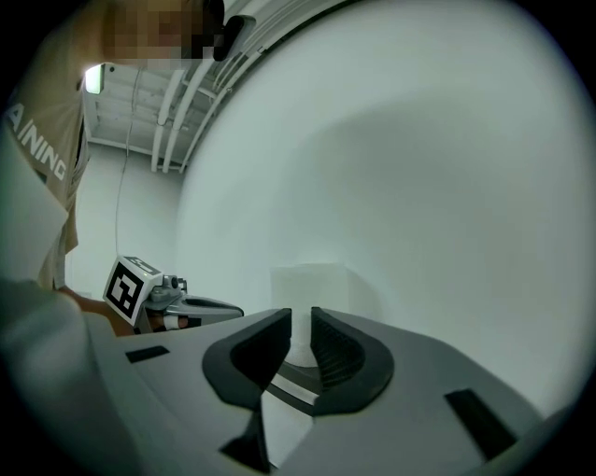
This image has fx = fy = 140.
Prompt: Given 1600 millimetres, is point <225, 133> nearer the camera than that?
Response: Yep.

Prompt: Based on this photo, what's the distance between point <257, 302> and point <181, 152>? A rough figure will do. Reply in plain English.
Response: That's roughly 2498 millimetres.

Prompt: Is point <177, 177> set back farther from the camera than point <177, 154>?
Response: Yep.

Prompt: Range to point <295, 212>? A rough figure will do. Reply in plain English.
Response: Close to 254 millimetres.

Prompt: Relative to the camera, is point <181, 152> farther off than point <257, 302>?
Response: Yep.

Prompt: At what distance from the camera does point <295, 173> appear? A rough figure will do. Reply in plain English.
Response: That's 266 millimetres.

